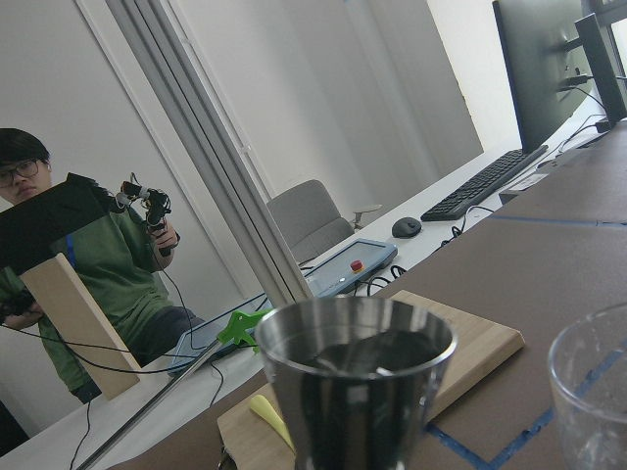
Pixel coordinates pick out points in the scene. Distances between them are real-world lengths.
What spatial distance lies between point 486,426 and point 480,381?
6.1 cm

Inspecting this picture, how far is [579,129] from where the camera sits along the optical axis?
1.194 m

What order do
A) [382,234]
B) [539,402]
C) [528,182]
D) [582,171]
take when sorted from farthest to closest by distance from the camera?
[382,234] > [528,182] > [582,171] > [539,402]

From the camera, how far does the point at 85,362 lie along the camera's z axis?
117.3 cm

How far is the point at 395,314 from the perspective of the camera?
246 millimetres

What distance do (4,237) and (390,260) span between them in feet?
3.086

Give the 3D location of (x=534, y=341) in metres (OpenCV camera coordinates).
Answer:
(0.234, 0.110, 0.484)

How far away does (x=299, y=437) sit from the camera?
0.215 metres

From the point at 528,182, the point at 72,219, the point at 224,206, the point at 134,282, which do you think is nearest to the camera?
the point at 224,206

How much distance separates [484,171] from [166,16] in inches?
41.60

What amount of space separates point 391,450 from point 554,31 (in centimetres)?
112.2

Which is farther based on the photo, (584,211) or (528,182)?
(528,182)

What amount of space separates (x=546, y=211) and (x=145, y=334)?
120.7cm

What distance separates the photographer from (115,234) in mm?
1560

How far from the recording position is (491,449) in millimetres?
388

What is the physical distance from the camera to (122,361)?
119.9 centimetres

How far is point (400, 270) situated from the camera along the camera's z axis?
1046 millimetres

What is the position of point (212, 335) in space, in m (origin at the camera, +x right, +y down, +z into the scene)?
(-0.265, 0.254, 1.186)

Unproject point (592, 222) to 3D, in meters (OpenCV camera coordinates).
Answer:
(0.397, -0.021, 0.649)

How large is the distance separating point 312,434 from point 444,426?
27.6 centimetres

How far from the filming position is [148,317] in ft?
4.949

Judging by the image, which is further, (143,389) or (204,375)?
(143,389)

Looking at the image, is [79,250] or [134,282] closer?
[79,250]
